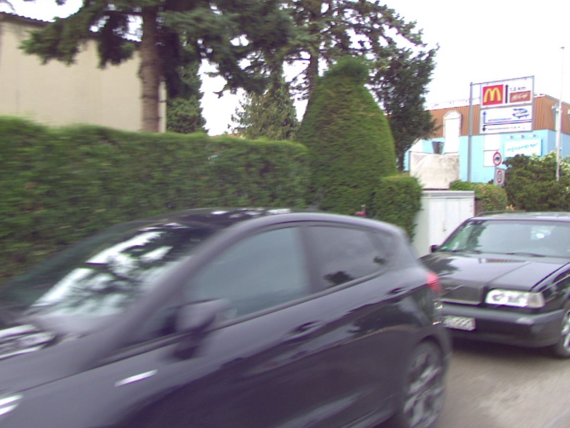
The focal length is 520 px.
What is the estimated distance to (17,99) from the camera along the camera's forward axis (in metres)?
13.6

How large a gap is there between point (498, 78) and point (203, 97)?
45.2 feet

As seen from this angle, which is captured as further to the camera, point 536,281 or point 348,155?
point 348,155

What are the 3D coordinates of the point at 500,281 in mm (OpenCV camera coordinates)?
(2070, 627, 5444)

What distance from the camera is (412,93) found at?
1423 cm

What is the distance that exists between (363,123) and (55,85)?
9385mm

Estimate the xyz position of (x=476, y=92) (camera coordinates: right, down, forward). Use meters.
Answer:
(5.06, -3.16, 14.75)

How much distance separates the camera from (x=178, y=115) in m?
22.8

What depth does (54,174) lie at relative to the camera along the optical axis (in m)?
5.10

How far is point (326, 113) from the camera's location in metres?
10.3

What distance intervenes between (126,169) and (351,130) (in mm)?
5396

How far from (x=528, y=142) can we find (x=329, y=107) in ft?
146

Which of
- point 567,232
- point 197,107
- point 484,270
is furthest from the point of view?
point 197,107

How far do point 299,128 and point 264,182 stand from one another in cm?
391

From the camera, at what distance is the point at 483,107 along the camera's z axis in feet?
47.5

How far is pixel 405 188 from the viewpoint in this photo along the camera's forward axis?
1006cm

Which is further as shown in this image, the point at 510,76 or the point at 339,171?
the point at 510,76

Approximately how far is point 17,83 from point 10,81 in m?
0.20

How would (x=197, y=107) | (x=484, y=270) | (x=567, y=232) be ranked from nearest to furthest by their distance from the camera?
(x=484, y=270) → (x=567, y=232) → (x=197, y=107)

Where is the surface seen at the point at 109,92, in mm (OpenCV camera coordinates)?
(-5542, -3710, 15679)

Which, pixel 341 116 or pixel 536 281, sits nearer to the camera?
pixel 536 281

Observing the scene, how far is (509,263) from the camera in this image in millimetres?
5815

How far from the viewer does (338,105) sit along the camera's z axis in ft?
33.9
